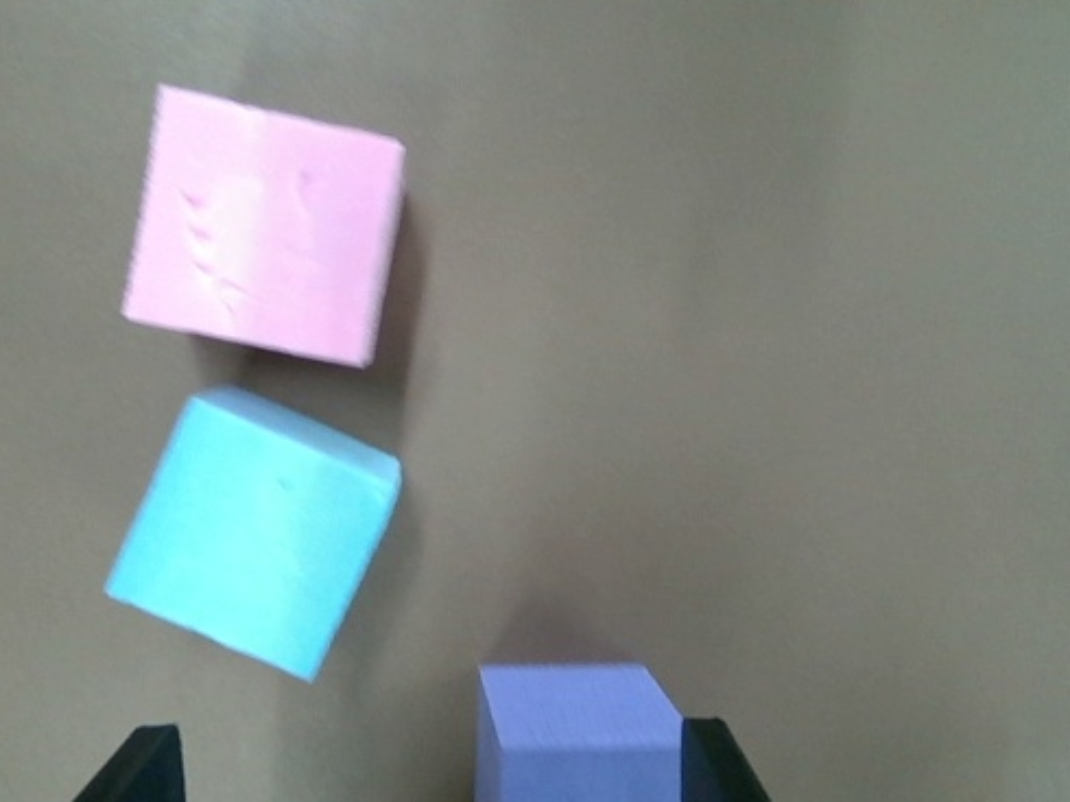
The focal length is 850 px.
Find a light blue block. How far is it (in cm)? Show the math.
Position in the image: (267, 510)
Edge pixels: (151, 481), (361, 573)
Size in pixels = sqrt((361 - 151)**2 + (573 - 481)**2) = 229 px
Actual size ~ 6.2 cm
Distance from the camera = focal length * actual size / size in pixels = 850 * 6.2 / 229 = 23.0 cm
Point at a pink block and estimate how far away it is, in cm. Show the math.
Position in the image: (271, 210)
Edge pixels: (142, 203), (391, 250)
Size in pixels = sqrt((391 - 142)**2 + (250 - 203)**2) = 253 px
Actual size ~ 6.5 cm
Distance from the camera = focal length * actual size / size in pixels = 850 * 6.5 / 253 = 21.8 cm
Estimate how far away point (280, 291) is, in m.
0.224
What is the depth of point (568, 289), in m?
0.288
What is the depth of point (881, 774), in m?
0.321
